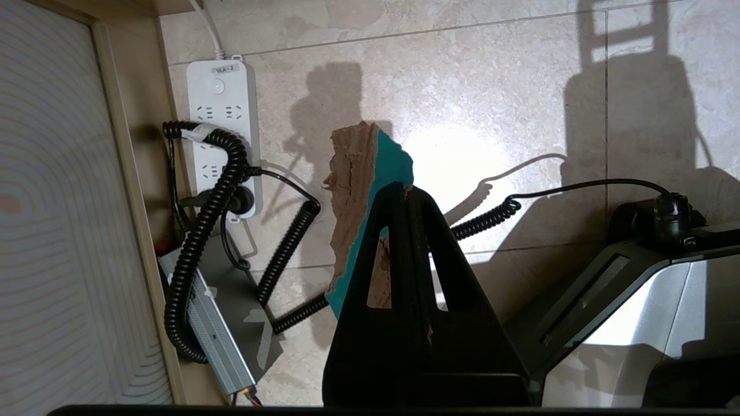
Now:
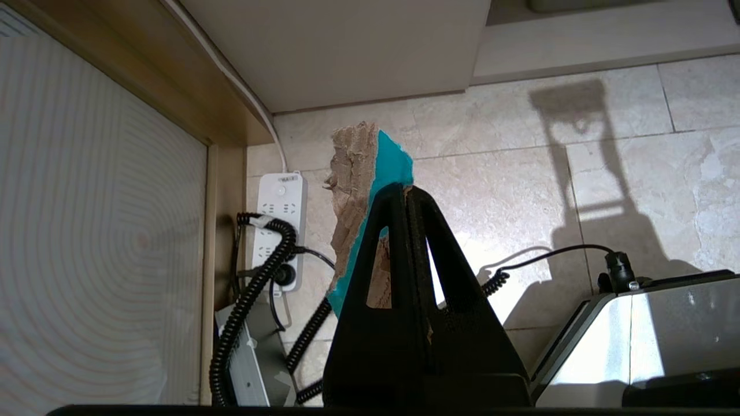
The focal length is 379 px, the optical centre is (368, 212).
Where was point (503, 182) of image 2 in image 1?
[518, 67]
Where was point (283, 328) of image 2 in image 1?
[247, 262]
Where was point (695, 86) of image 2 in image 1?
out of view
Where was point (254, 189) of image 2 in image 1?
[181, 84]
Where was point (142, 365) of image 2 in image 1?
[68, 351]
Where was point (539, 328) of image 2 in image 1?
[540, 247]
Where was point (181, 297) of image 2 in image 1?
[106, 250]
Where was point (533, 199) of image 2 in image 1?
[554, 91]
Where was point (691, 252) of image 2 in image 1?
[731, 157]
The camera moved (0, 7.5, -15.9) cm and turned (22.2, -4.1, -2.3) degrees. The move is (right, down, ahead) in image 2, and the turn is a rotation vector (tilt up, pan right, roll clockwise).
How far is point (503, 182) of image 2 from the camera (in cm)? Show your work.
Same point in image 1: (518, 67)
Lens distortion: small
Without the rotation = (518, 67) rotated by (-22.2, 4.1, 2.3) degrees = (542, 225)
Disparity in y = 225 - 182 = 43 px
Pixels from centre = 225 - 212 = 13 px
Depth = (focal length * move down - pixels from centre * move ahead) / disparity = (379 * 7.5 - 13 * (-15.9)) / 43 = (2842.5 - (-206.7)) / 43 = 3049.2 / 43 = 70.9 cm
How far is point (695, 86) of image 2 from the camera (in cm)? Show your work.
Same point in image 1: out of view, so can't triangulate
Depth: about 70.8 cm
